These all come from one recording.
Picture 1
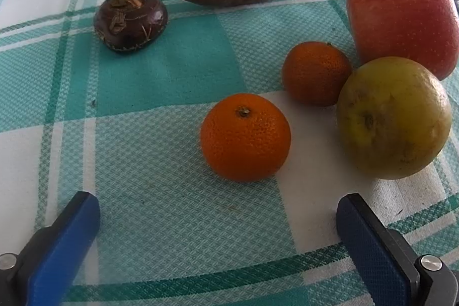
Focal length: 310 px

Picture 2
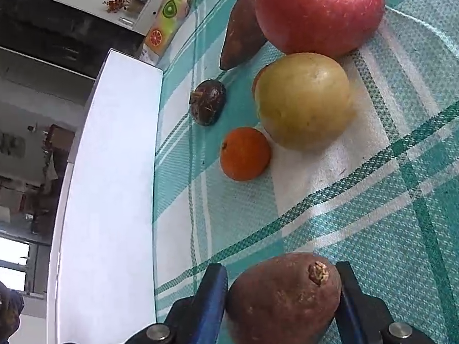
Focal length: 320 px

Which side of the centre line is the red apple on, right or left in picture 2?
right
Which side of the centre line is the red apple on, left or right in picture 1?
right
